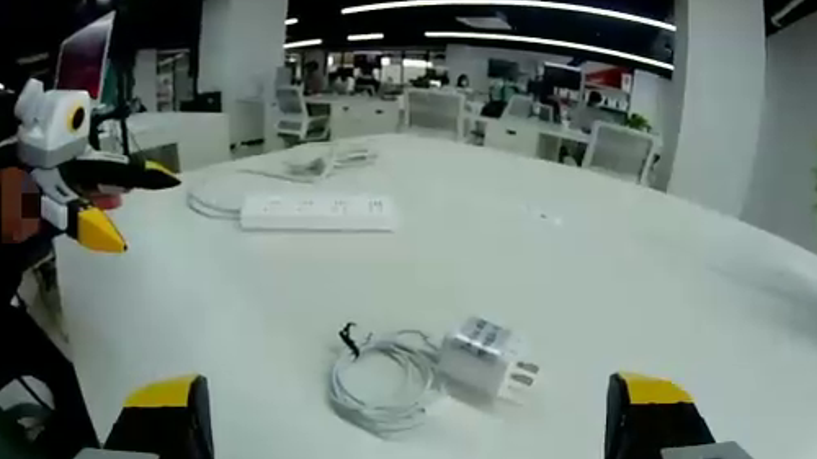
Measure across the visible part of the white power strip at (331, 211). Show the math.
Actual span ≈ 21.5 cm
Edge pixels: (240, 210), (396, 213)
Span in pixels = √((396 − 240)² + (213 − 210)²) = 156 px
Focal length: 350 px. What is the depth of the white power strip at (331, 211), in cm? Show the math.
Depth = focal length × actual span / span in pixels = 350 × 21.5 / 156 = 48.2 cm
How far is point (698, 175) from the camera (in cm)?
206.4
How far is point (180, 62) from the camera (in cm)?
407.9
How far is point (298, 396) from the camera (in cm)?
19.7
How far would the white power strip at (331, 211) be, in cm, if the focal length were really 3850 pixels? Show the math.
Depth = focal length × actual span / span in pixels = 3850 × 21.5 / 156 = 530.6 cm
